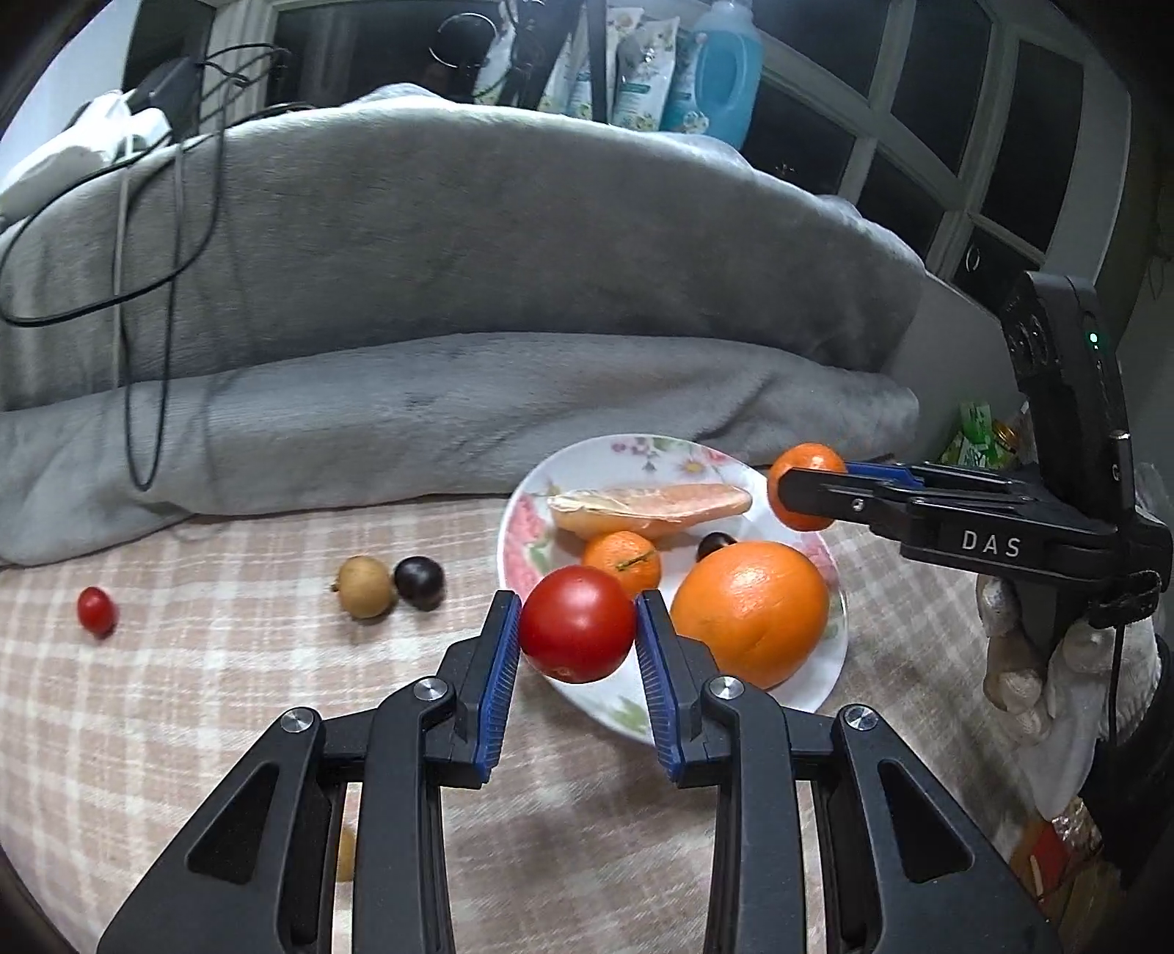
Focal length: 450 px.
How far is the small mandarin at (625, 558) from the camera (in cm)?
20.5
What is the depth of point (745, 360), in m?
0.29
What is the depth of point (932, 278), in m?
0.31
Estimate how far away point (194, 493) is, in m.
0.17
